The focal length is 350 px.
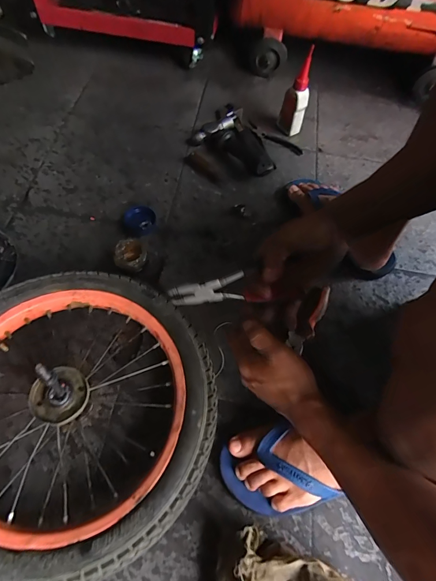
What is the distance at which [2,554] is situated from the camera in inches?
14.71

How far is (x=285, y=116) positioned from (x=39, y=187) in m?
0.562

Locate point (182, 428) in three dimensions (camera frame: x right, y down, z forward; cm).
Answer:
(-4.6, 17.8, 45.1)

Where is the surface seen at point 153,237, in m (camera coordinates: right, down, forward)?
(-0.123, -0.102, 0.660)

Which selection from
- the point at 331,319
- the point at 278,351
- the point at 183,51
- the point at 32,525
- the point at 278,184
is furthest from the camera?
the point at 183,51

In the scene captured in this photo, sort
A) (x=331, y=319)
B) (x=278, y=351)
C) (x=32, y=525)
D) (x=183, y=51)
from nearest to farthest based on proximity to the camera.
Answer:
(x=278, y=351) < (x=32, y=525) < (x=331, y=319) < (x=183, y=51)

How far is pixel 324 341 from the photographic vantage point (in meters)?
0.605

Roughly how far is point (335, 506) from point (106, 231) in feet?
1.908

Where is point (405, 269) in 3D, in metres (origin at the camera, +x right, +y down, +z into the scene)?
(0.362, -0.041, 0.675)

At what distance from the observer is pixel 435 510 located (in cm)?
28.5

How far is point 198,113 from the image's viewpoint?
33.05 inches

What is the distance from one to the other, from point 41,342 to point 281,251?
40.7 cm

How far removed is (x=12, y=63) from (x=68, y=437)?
0.450 meters

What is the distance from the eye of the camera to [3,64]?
29.8cm

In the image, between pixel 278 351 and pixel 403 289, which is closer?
pixel 278 351

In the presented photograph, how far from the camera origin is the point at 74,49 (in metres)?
0.903

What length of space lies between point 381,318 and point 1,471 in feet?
2.067

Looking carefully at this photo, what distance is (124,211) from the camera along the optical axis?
0.680m

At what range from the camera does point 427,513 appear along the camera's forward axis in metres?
0.284

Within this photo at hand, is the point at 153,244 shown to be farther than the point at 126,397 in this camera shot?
Yes

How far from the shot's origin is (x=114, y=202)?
27.51 inches

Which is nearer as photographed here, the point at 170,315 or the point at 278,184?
the point at 170,315

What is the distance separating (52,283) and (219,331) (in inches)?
10.79
